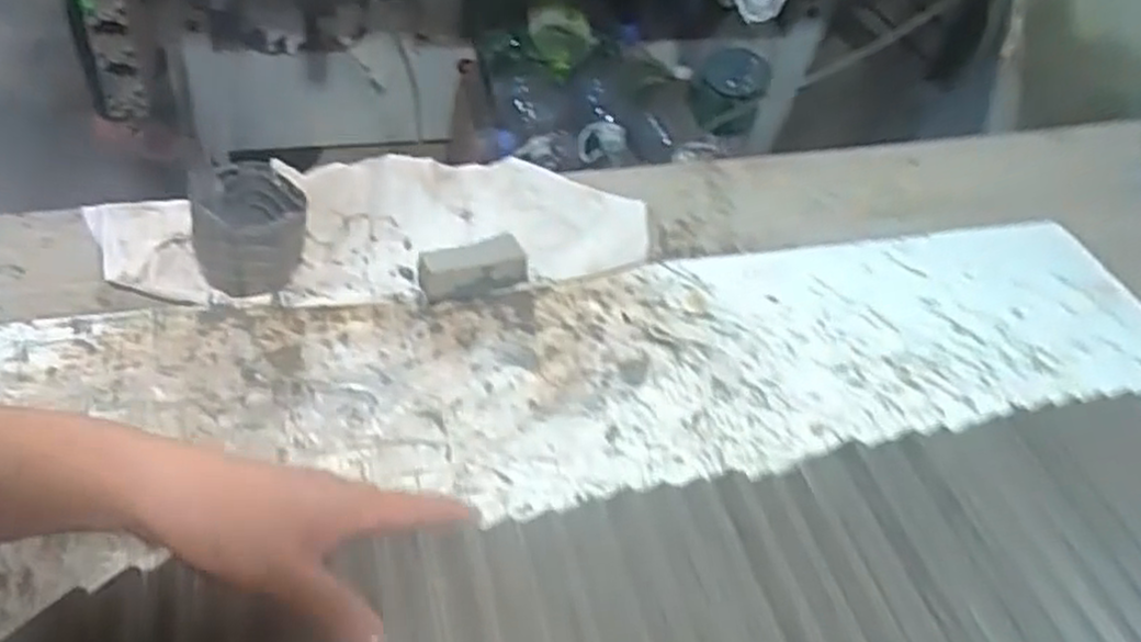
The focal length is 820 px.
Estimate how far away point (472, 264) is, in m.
0.537
